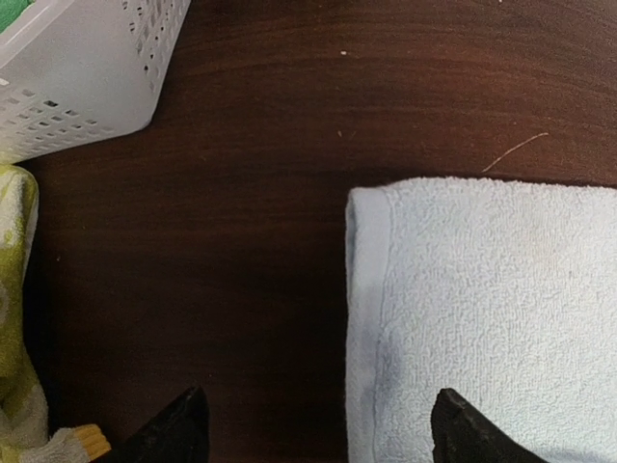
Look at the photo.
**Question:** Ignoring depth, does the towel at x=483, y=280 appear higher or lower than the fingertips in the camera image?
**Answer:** higher

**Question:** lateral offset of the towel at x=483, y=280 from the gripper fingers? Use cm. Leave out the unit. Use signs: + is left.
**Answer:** -6.7

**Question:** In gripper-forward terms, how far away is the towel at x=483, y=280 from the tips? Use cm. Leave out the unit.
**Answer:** 4.1

